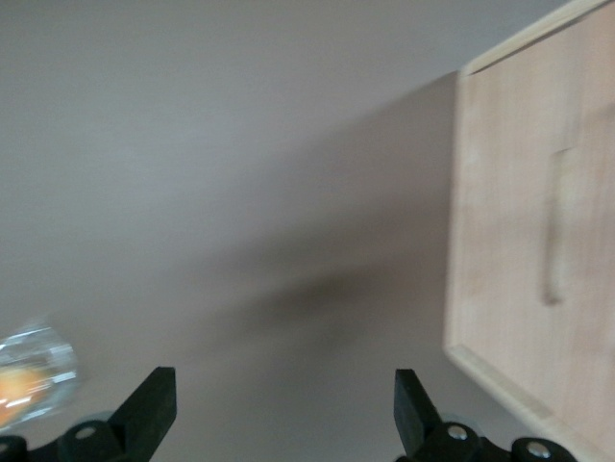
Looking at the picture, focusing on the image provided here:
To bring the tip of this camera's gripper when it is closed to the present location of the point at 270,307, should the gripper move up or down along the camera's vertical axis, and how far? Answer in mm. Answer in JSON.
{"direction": "down", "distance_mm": 28}

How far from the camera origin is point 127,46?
365mm

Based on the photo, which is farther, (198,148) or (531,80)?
(198,148)

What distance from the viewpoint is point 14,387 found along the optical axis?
365 mm

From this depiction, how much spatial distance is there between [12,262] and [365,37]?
43.3cm

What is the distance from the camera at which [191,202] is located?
39.3cm

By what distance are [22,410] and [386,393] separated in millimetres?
387

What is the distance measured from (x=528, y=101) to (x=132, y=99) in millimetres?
374

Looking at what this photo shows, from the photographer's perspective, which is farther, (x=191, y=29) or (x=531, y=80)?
(x=191, y=29)

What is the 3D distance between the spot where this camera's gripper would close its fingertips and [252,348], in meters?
0.275

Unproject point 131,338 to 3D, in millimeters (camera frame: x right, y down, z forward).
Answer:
(-192, 110, 399)

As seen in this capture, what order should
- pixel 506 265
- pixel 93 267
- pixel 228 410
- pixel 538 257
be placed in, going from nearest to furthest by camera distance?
pixel 538 257
pixel 506 265
pixel 93 267
pixel 228 410

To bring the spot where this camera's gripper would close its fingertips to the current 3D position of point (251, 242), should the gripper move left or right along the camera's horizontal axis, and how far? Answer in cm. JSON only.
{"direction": "left", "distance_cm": 5.2}

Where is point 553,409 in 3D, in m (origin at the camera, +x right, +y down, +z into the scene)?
(0.201, 0.143, 0.306)

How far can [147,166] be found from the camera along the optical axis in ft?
1.253

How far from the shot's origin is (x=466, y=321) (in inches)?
16.84

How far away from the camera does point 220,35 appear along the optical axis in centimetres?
37.8

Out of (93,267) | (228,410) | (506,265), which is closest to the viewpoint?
(506,265)

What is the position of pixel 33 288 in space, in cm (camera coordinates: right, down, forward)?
(-28.2, 5.3, 37.7)

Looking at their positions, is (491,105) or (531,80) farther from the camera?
(491,105)

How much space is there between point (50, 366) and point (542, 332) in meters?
0.475

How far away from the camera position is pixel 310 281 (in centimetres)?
42.5

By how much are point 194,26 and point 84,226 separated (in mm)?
232

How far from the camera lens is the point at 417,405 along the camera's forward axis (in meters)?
0.116

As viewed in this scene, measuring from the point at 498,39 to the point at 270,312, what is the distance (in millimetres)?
407

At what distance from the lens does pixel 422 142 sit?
0.427 metres

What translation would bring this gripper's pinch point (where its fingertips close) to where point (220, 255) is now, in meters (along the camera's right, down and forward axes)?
(-0.085, -0.031, 0.241)
